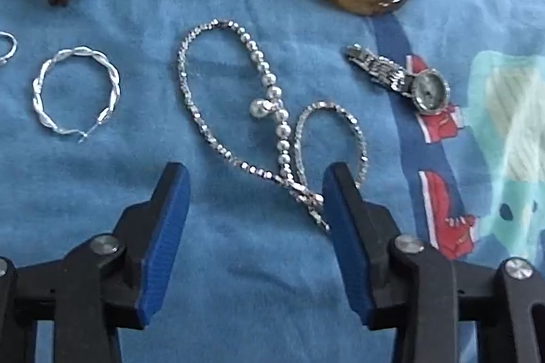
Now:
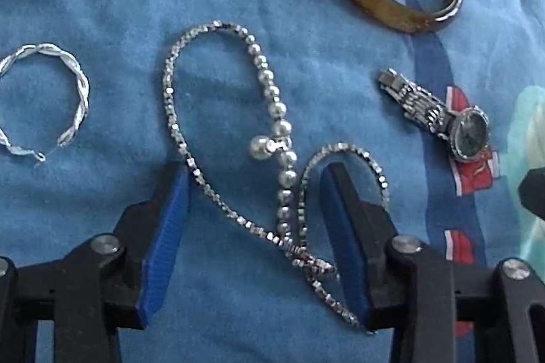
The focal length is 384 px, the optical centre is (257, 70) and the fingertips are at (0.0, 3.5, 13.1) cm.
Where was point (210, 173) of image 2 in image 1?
[222, 132]
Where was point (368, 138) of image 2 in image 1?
[343, 98]
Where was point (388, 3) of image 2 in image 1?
out of view
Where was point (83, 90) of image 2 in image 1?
[114, 79]
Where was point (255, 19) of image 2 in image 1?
[243, 15]
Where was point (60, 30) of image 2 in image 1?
[91, 36]
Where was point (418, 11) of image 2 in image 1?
out of view
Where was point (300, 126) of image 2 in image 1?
[288, 91]
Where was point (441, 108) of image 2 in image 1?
[401, 71]
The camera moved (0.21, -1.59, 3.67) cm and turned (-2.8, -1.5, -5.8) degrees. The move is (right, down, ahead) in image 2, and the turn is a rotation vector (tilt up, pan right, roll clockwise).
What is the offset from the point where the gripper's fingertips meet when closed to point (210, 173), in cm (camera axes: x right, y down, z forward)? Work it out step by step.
In image 1: (222, 132)
Lens distortion: small
Without the rotation = (222, 132) rotated by (2.8, 1.5, 5.8) degrees = (227, 109)
Shift in y = 109 - 173 = -64 px
Pixels from centre = 109 - 70 = 39 px
Depth = (focal length · move down - pixels from centre · move ahead) / shift = (384 · (-1.59) - 39 · 3.67) / (-64) = (-610.56 - 143.13) / (-64) = -753.69 / (-64) = 11.8 cm
Right of the camera = (x - centre x) · depth / focal length = (210 - 257) · 11.8 / 384 = -1.4 cm
Down from the camera = (y - centre y) · depth / focal length = (173 - 70) · 11.8 / 384 = 3.2 cm
From the fingertips = (right, down, depth) - fingertips = (-1.4, 3.2, 11.8) - (0.0, 3.5, 13.1) = (-1.4, -0.3, -1.3) cm
Between the fingers? yes
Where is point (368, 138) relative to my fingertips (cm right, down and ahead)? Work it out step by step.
In image 1: (343, 98)
Lens distortion: small
Without the rotation = (343, 98) rotated by (2.8, 1.5, 5.8) degrees = (351, 88)
Shift in y = 88 - 138 = -50 px
Pixels from centre = 88 - 70 = 18 px
Depth = (focal length · move down - pixels from centre · move ahead) / shift = (384 · (-1.59) - 18 · 3.67) / (-50) = (-610.56 - 66.06) / (-50) = -676.62 / (-50) = 13.5 cm
Right of the camera ≈ 4.1 cm
Down from the camera ≈ 2.5 cm
From the fingertips = (right, down, depth) - fingertips = (4.1, 2.5, 13.5) - (0.0, 3.5, 13.1) = (4.1, -1.0, 0.4) cm
Between the fingers? maybe
